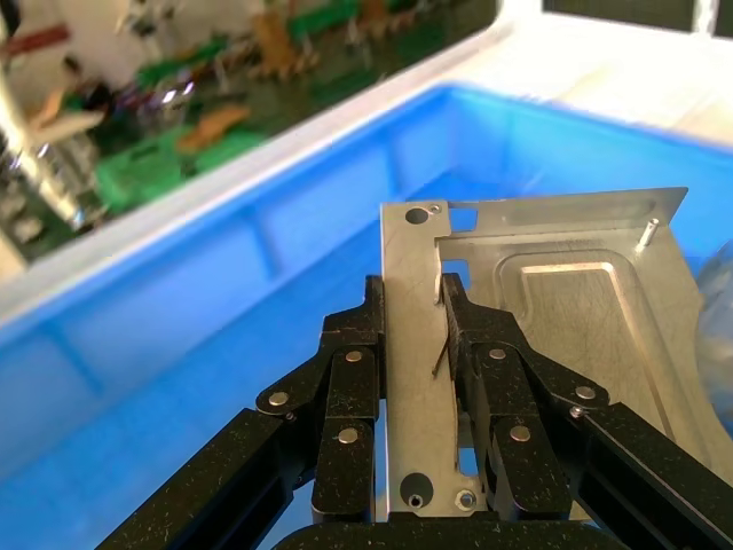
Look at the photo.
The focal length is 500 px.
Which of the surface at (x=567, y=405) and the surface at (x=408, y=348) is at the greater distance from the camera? the surface at (x=408, y=348)
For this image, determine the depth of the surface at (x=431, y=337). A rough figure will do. 155 mm
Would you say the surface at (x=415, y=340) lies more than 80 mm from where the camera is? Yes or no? yes
